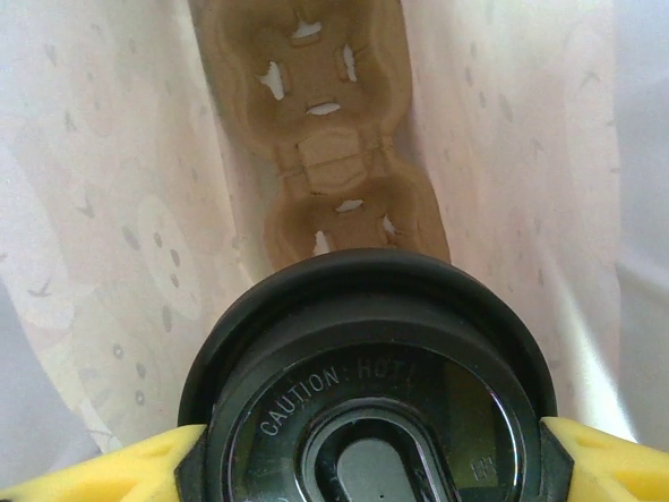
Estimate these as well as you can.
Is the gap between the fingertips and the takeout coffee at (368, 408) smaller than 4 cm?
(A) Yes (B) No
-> (A) Yes
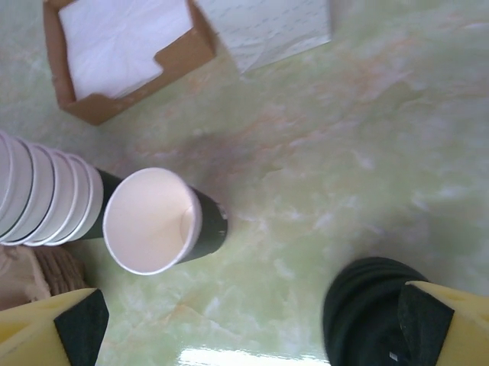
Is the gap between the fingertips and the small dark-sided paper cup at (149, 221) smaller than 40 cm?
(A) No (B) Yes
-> (B) Yes
